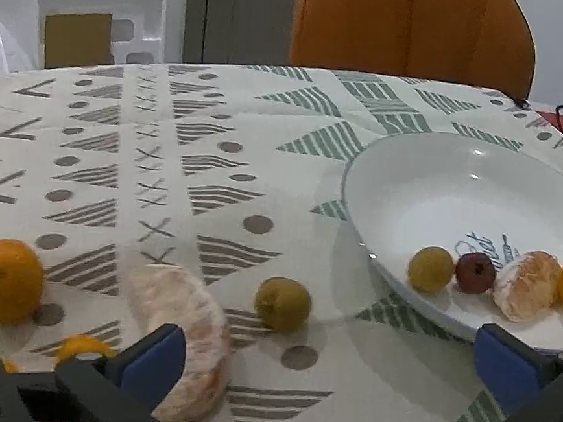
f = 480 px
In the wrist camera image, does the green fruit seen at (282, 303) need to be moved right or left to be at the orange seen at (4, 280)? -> Left.
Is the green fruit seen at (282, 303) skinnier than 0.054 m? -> Yes.
